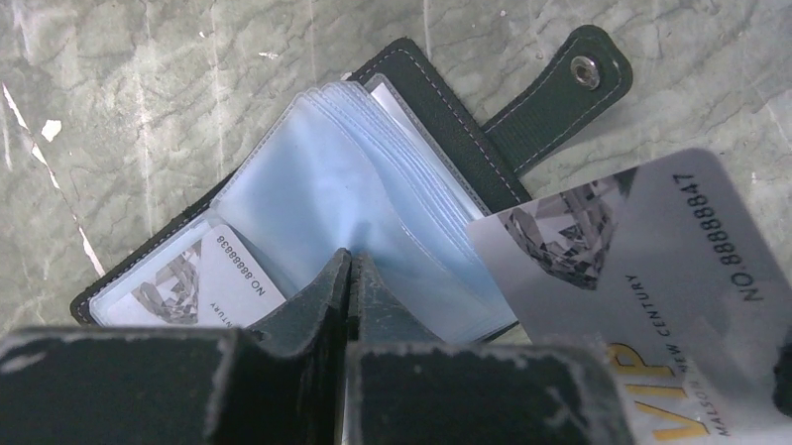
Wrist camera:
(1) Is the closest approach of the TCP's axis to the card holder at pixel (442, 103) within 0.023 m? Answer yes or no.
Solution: No.
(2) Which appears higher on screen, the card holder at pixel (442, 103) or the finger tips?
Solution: The card holder at pixel (442, 103).
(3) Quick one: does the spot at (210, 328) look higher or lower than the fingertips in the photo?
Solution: Lower.
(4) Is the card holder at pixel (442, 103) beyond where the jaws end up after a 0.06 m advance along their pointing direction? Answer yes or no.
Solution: No.
